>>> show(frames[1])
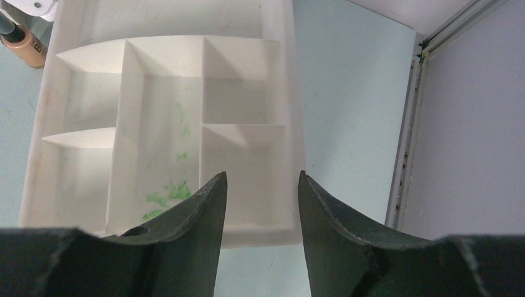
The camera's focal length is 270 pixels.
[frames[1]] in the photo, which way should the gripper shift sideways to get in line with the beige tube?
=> Left
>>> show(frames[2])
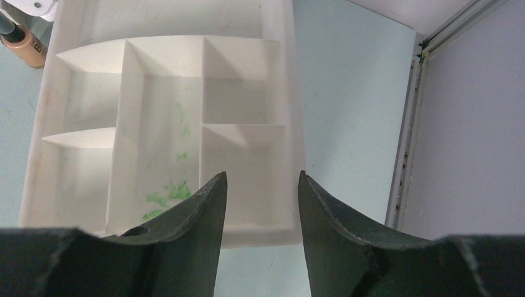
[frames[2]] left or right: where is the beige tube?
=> Left
